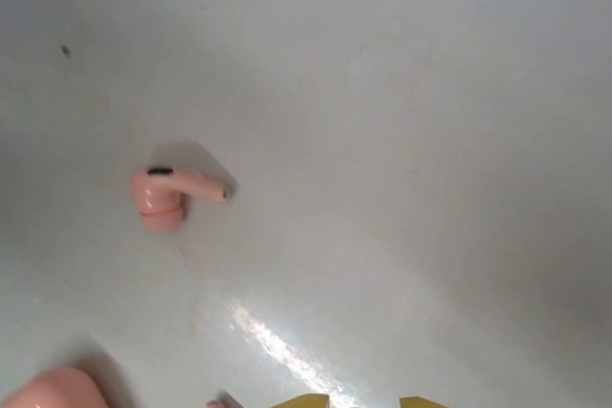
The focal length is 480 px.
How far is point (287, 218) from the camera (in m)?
0.147
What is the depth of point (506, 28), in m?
0.122
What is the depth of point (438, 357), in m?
0.137
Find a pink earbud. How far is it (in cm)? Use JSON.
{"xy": [159, 187], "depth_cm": 14.5}
